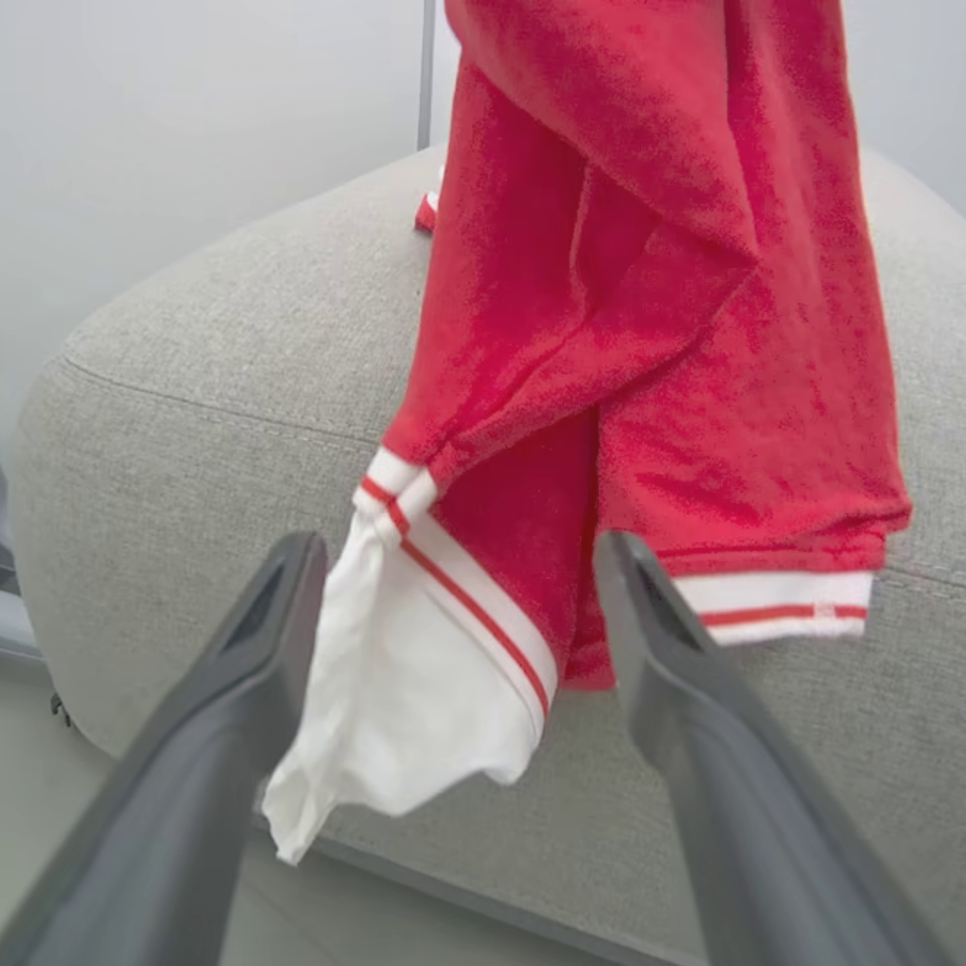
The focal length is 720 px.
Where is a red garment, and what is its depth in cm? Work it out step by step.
Location: (649, 388)
Endpoints: (406, 392), (908, 506)
Size in the image = √((908 − 406)² + (506 − 392)²) = 515 px
Physical size ≈ 13.0 cm
Depth = focal length × physical size / size in the image = 720 × 13.0 / 515 = 18.2 cm
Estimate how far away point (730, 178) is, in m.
0.145
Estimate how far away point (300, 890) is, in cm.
44.7
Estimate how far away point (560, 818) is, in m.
0.285
